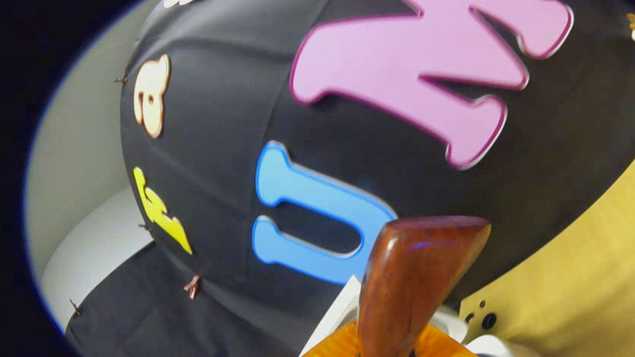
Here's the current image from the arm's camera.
Input: Of the wooden spoon seen at x=413, y=289 and pixel x=497, y=127, is the latter farther from the camera?
[A] Yes
[B] No
Output: A
Input: Which is at a greater distance from the camera, pixel x=267, y=269 or pixel x=371, y=192?
[A] pixel x=267, y=269
[B] pixel x=371, y=192
Output: A
Input: How far is pixel x=375, y=200 from where the picture was taken?
[A] 54.3 cm
[B] 36.3 cm
[C] 81.1 cm
Output: B
Input: Which is nearest the camera out of pixel x=278, y=201 and pixel x=345, y=96?
[A] pixel x=345, y=96
[B] pixel x=278, y=201
Output: A
